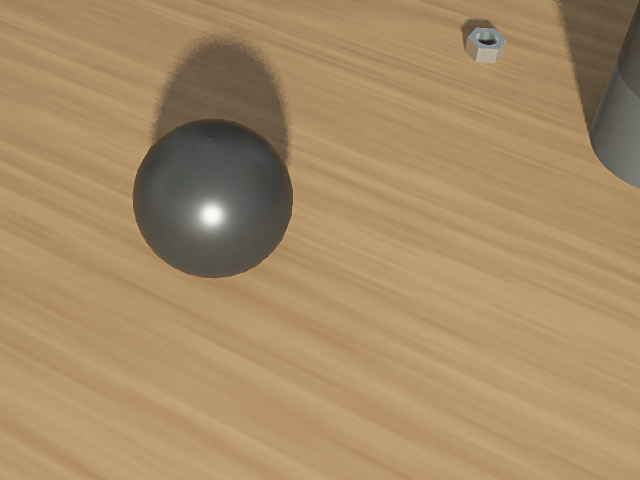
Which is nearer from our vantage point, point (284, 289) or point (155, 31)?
point (284, 289)

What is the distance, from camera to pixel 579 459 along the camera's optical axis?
10.62 inches

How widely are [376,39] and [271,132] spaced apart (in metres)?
0.084

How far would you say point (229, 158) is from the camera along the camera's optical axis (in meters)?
0.274

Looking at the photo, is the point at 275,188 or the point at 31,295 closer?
the point at 275,188

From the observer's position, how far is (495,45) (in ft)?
1.294

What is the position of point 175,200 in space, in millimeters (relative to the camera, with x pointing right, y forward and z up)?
(-47, 272, 13)

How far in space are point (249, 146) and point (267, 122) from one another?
0.292 ft

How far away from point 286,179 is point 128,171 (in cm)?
8.7

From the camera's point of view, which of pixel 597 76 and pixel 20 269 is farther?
pixel 597 76

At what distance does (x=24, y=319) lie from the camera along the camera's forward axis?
0.972ft

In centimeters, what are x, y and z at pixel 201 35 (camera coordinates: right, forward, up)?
(-5.8, 40.5, 9.9)

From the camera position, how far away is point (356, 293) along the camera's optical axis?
12.17 inches

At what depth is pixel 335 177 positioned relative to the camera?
0.347 meters

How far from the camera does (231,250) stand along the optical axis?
0.278 meters

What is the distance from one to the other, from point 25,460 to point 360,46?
0.243m

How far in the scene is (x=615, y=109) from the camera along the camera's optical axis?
340mm
